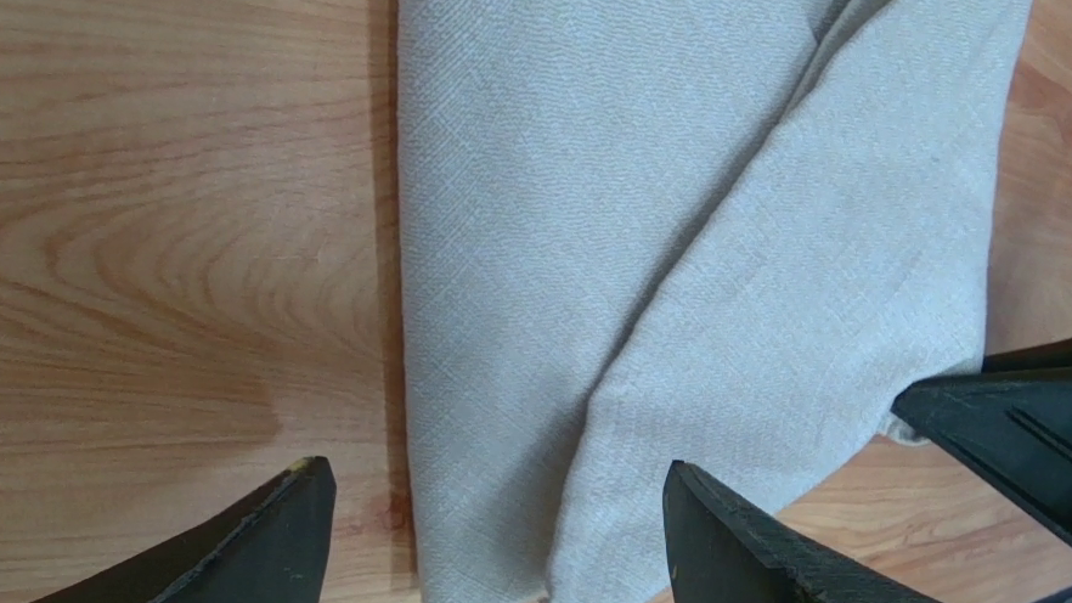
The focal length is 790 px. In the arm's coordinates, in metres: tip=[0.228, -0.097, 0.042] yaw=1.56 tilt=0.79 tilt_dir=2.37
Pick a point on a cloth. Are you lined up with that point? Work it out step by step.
Cloth: pixel (703, 103)
Going straight down, the gripper lands at: (414, 426)
Gap right in the image: about 0.081 m
Gap up in the image: about 0.069 m
Image right, in the arm's axes = (cos(yaw), sin(yaw)) = (cos(1.56), sin(1.56)) = (0.011, 1.000)
Image up, in the arm's axes = (-sin(yaw), cos(yaw)) = (-1.000, 0.011)
Move = gap right * image right + gap up * image up = 0.081 * (0.011, 1.000) + 0.069 * (-1.000, 0.011) = (-0.068, 0.082) m
Target = tip + move = (0.228, -0.097) + (-0.068, 0.082) = (0.160, -0.015) m
Length of the move = sqrt((-0.068)^2 + 0.082^2) = 0.107 m
Lined up (within 0.02 m)? 0.107 >= 0.02, so no
